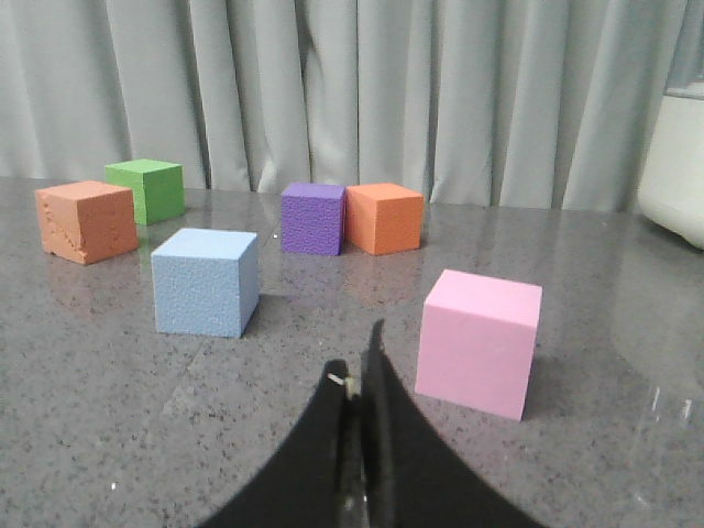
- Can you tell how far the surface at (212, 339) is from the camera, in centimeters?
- about 38.2 centimeters
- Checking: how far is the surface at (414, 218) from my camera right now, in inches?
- about 22.3 inches
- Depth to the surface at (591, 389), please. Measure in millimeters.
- about 341 millimeters
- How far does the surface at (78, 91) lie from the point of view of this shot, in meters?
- about 0.763 meters
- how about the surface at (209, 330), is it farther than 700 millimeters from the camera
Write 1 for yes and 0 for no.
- 0
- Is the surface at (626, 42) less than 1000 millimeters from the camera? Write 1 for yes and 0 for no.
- 1
